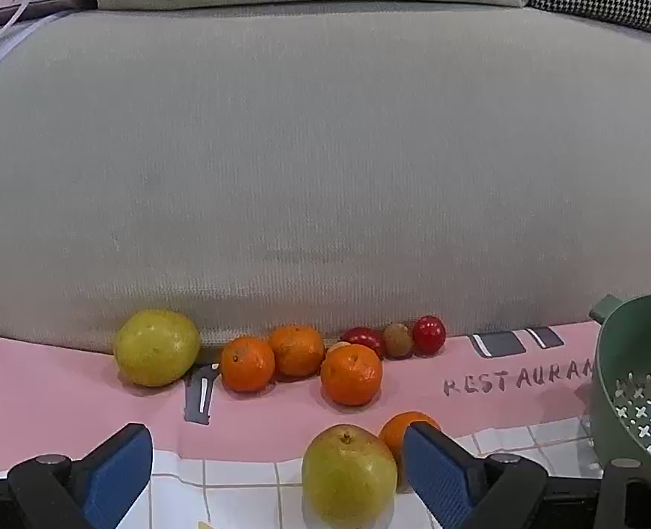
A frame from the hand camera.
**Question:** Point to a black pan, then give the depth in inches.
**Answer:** Can't see any black pan.

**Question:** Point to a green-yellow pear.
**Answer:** (348, 478)

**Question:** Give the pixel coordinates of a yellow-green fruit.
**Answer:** (156, 348)

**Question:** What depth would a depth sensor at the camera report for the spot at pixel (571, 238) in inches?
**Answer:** About 18.3 in.

